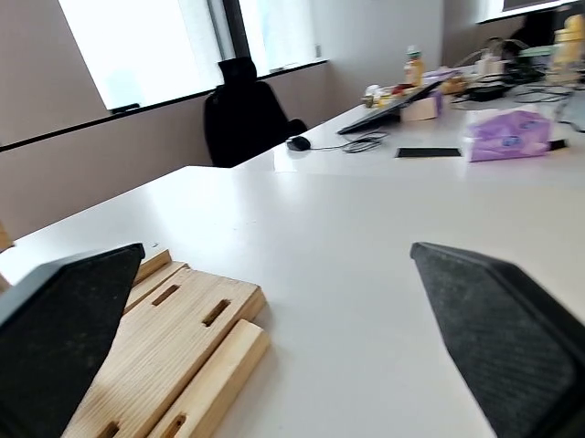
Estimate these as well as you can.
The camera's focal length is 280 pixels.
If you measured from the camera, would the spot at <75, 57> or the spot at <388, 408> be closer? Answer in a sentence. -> I'd say the spot at <388, 408>.
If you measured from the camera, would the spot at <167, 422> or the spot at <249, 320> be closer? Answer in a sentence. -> I'd say the spot at <167, 422>.
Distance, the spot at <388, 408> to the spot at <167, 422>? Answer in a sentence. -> My estimate is 6.5 inches.
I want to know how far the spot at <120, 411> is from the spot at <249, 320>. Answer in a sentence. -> They're about 5.2 inches apart.
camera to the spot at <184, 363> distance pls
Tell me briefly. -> About 9.6 inches from the camera.
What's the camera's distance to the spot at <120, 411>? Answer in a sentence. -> The camera is 8.7 inches from the spot at <120, 411>.
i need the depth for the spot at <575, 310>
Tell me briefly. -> About 9.3 inches.
